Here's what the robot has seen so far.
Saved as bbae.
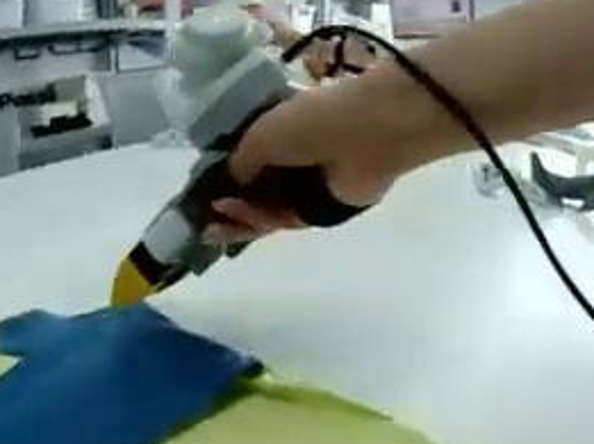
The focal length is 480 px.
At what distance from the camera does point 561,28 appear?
Roughly 16.4cm.

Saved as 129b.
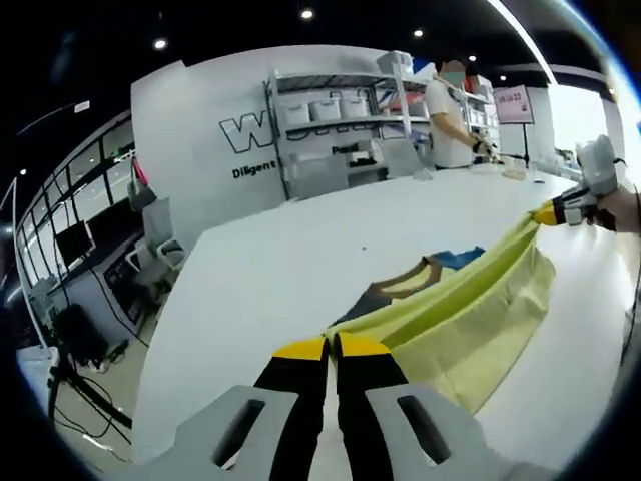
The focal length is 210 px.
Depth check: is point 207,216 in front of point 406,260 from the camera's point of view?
Nope.

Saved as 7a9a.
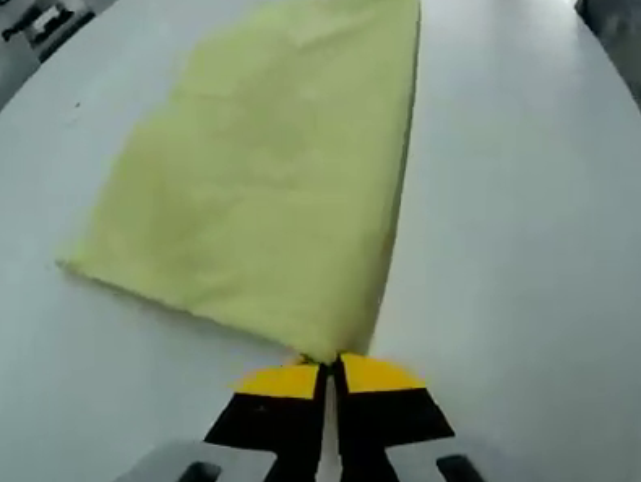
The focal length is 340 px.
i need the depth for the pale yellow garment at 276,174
The camera is 18.9cm from the pale yellow garment at 276,174.

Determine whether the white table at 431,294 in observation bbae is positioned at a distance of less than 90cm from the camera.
Yep.

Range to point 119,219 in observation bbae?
56.7cm.

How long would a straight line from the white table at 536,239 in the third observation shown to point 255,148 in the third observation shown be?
Close to 16.5cm.

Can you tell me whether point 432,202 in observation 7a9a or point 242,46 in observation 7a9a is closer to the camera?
Point 432,202 in observation 7a9a is closer to the camera.

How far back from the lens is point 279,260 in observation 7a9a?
It's 15.9cm away.

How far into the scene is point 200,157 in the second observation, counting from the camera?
Around 202.3cm.

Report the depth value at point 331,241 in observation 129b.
52.8cm or so.

